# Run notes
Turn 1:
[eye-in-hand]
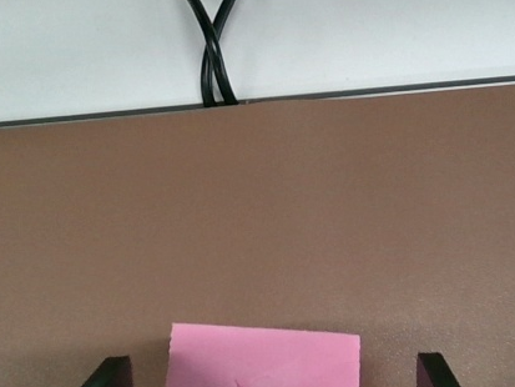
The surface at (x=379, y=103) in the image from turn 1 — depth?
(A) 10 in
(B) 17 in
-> A
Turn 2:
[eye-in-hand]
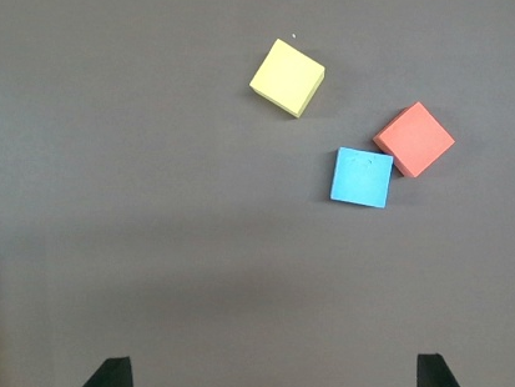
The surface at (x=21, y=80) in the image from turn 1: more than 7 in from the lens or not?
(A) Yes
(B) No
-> A
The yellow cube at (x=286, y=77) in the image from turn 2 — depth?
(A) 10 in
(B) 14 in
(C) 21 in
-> C
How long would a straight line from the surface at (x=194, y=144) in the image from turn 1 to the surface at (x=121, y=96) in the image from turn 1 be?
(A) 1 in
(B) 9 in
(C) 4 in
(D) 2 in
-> D
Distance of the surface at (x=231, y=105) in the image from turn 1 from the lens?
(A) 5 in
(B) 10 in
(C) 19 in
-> B
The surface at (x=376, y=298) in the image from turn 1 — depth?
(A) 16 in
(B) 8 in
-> B
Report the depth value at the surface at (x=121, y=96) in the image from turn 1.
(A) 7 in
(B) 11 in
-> B
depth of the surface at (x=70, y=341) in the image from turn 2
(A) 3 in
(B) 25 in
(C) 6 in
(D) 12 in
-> B
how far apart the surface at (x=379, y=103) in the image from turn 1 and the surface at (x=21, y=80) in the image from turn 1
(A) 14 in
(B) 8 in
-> B
